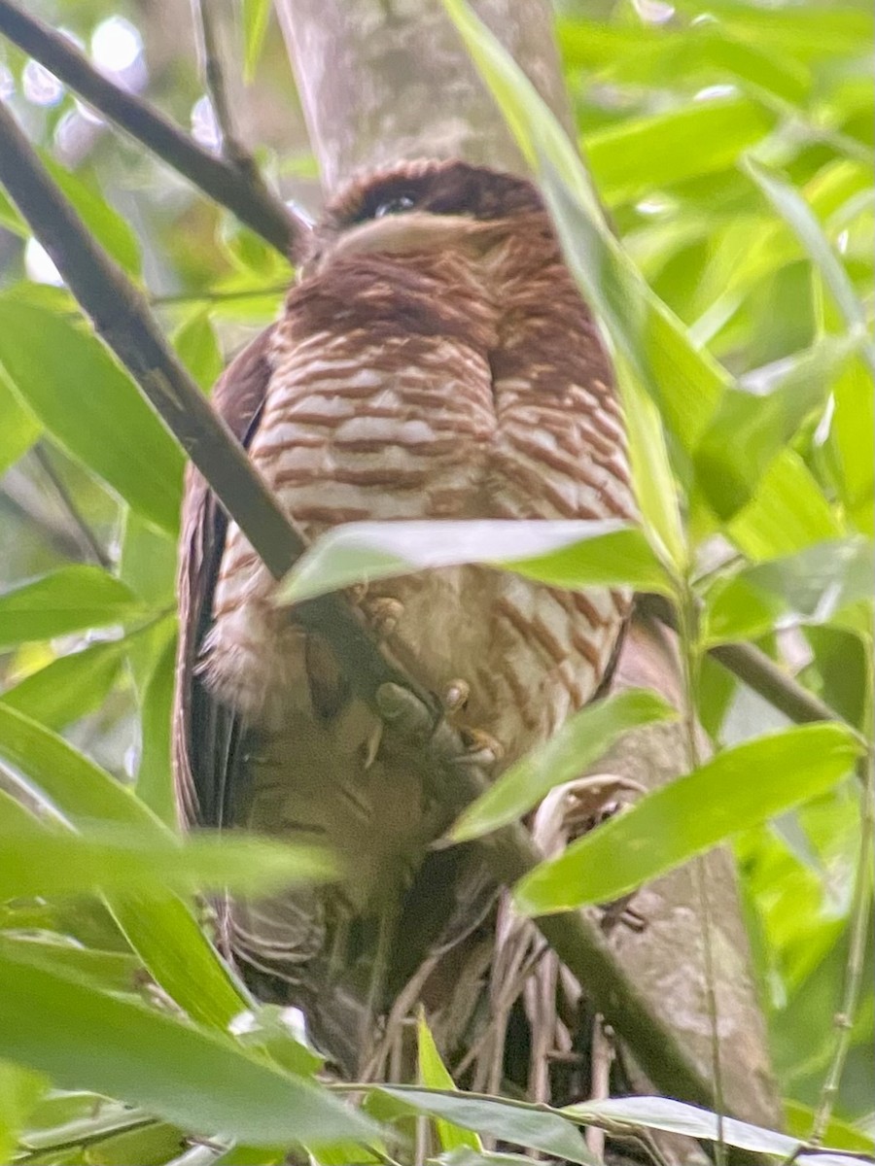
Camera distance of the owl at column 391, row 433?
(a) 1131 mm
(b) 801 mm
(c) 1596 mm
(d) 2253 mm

b

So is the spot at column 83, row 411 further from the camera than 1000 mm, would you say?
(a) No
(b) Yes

a

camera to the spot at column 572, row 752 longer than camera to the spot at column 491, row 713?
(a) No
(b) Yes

a

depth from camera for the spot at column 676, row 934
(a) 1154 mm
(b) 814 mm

b

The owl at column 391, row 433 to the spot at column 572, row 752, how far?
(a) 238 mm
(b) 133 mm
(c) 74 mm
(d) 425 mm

a

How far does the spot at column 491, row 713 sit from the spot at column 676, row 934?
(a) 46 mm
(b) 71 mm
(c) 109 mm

c

